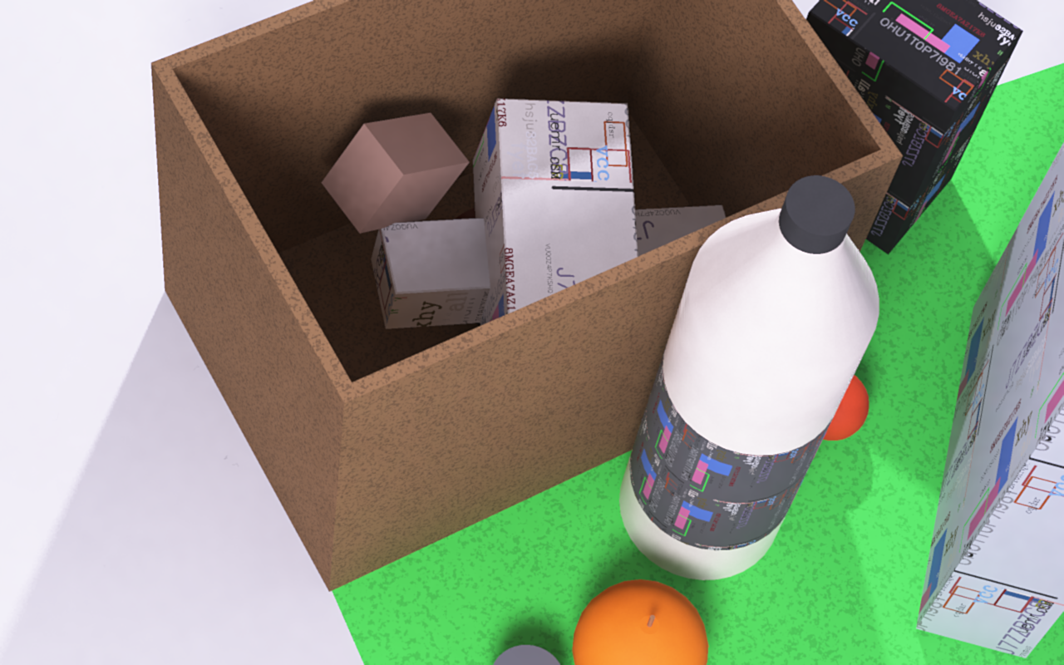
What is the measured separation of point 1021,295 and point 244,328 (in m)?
0.39

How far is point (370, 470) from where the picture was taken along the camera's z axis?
3.749 feet

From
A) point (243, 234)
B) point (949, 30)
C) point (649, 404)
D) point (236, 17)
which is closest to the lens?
point (243, 234)

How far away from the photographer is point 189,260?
1.24 metres

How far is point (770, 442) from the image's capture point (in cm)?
113.2

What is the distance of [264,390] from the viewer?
119.8 centimetres

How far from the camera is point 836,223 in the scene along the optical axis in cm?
102.4

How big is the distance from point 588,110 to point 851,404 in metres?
0.22

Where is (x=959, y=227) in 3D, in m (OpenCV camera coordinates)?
(0.249, -0.061, 1.402)

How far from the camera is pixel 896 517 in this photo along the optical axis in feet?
4.29

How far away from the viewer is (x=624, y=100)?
1404mm

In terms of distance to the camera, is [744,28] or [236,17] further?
[236,17]

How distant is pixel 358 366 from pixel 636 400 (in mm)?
163

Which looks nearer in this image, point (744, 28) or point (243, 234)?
point (243, 234)

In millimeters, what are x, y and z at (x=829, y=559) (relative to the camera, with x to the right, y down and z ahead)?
(159, 122, 1292)

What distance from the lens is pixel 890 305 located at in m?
1.37

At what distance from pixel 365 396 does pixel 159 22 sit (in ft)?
1.41
